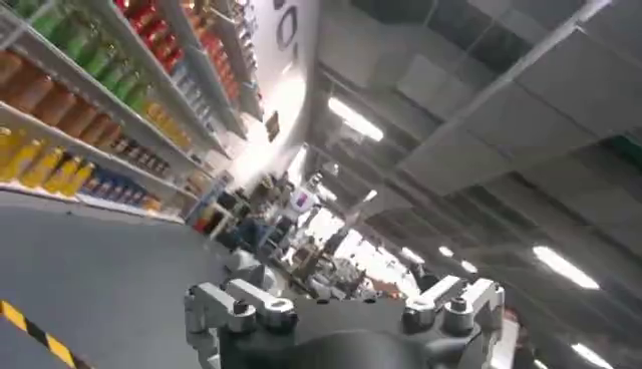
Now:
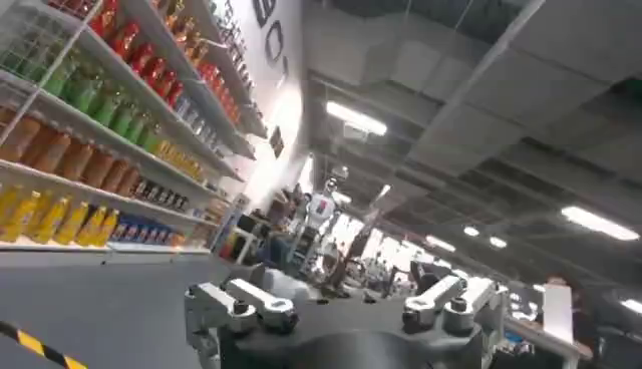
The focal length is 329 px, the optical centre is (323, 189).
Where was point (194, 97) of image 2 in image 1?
[192, 66]
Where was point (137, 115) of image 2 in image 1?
[130, 73]
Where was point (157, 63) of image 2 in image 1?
[159, 25]
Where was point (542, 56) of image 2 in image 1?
[542, 97]
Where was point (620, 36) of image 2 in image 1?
[617, 94]
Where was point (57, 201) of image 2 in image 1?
[29, 142]
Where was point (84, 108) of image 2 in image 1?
[73, 55]
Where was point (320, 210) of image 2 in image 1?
[300, 202]
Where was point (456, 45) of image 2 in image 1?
[465, 68]
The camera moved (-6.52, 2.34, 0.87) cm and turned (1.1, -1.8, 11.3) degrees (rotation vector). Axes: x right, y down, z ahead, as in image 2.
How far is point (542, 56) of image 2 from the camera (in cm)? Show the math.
Same point in image 1: (542, 97)
Lens distortion: small
Without the rotation = (542, 97) rotated by (-1.1, 1.8, -11.3) degrees = (533, 59)
Disparity in x = 533 - 542 = -9 px, too small to triangulate
Estimated depth: about 275.2 cm
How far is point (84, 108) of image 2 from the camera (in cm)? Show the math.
Same point in image 1: (73, 55)
Lens distortion: small
Without the rotation = (73, 55) rotated by (-1.1, 1.8, -11.3) degrees = (70, 114)
Disparity in x = 70 - 84 = -14 px
Pixels from centre = 70 - 323 = -253 px
Depth = (focal length * move right - pixels from centre * move ahead) / disparity = (329 * (-6.52) - (-253) * 0.87) / (-14) = (-2145.08 - (-220.11)) / (-14) = -1924.97 / (-14) = 137.5 cm
